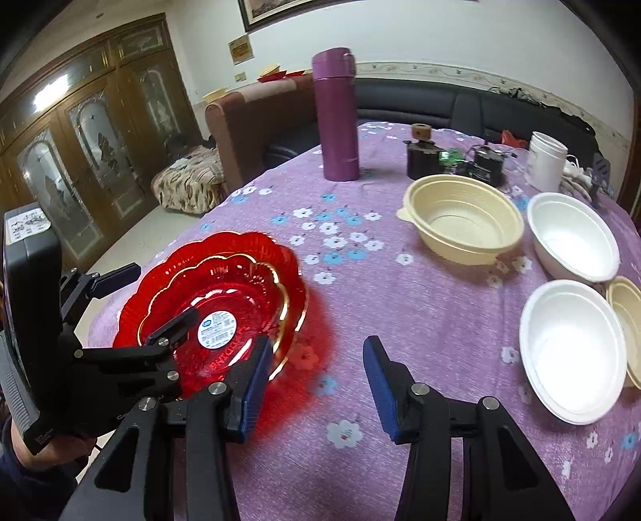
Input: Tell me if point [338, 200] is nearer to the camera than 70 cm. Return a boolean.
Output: True
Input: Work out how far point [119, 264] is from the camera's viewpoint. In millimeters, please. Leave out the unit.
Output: 1867
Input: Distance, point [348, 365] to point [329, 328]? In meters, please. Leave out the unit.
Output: 0.040
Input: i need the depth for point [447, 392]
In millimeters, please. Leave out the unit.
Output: 157
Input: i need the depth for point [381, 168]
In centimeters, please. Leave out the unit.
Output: 41.2
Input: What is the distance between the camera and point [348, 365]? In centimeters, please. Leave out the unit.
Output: 18.9
